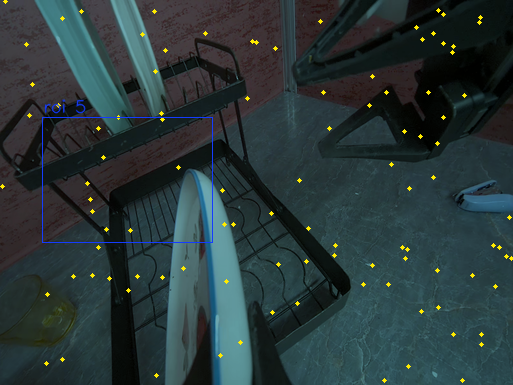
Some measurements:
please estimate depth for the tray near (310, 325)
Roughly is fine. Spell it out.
Two hundred fifty-four millimetres.
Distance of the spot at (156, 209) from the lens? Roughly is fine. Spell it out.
Four hundred sixty-five millimetres.
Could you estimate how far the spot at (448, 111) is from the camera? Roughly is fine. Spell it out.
One hundred forty-two millimetres.
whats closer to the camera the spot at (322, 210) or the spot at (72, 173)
The spot at (72, 173).
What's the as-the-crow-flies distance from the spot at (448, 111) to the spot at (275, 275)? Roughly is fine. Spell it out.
Two hundred eighty-one millimetres.
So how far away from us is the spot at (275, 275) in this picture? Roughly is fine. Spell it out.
Three hundred fifty-one millimetres.
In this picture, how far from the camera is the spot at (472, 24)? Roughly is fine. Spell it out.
Eighty-seven millimetres.
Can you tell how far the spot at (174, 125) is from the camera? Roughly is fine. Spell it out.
Two hundred forty millimetres.
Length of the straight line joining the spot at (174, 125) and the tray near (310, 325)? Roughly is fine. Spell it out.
Two hundred sixty-three millimetres.
